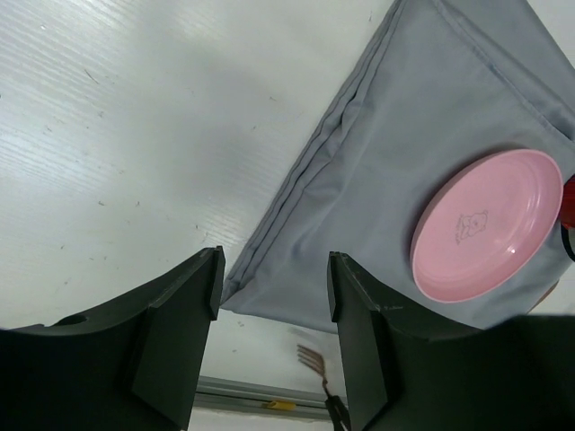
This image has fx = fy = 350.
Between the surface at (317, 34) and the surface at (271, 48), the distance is 1.4 in.
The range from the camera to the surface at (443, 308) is 18.9 in.
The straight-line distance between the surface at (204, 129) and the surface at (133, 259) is 5.0 in.
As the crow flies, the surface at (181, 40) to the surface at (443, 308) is 17.6 in.
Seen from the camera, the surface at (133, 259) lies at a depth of 11.8 in.
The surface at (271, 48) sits 10.0 in from the camera.
